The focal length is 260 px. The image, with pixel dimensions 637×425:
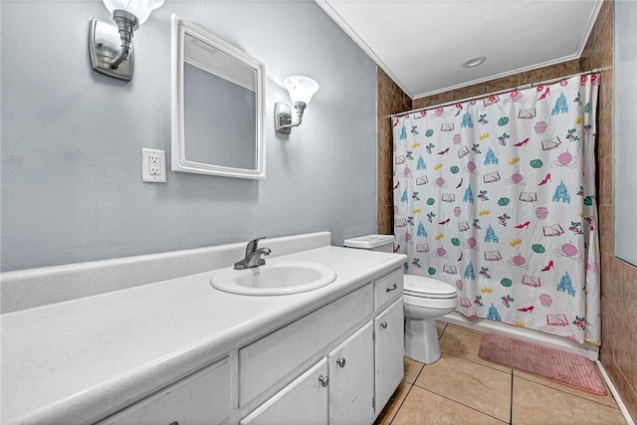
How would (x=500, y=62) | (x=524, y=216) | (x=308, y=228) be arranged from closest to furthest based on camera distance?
1. (x=308, y=228)
2. (x=524, y=216)
3. (x=500, y=62)

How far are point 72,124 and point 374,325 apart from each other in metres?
1.25

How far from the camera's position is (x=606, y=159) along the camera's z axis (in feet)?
5.12

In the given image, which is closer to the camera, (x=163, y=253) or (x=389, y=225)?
(x=163, y=253)

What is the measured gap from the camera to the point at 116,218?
2.74 ft

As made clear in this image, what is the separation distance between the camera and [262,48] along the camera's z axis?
1300 millimetres

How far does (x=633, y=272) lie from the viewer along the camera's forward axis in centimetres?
122

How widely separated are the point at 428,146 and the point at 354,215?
1.00 metres

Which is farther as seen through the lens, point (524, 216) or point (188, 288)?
point (524, 216)

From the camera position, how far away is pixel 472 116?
7.02 feet

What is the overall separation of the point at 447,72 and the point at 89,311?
295cm

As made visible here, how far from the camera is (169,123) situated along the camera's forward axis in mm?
958

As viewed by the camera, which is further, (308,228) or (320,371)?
(308,228)

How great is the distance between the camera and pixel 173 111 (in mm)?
946

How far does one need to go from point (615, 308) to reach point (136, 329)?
7.21 ft

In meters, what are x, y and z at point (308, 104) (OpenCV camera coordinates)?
(-0.06, -0.61, 1.50)

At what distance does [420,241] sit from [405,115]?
1157 mm

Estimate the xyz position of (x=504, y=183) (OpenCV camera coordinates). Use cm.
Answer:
(141, -22, 201)

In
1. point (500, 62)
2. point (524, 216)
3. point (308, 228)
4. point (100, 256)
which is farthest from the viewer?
point (500, 62)

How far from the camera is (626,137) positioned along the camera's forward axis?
1.30 metres

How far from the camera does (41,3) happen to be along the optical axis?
0.70 meters

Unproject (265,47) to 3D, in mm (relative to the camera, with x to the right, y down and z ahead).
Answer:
(-264, -820, 1313)

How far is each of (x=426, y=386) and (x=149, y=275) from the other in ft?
5.05
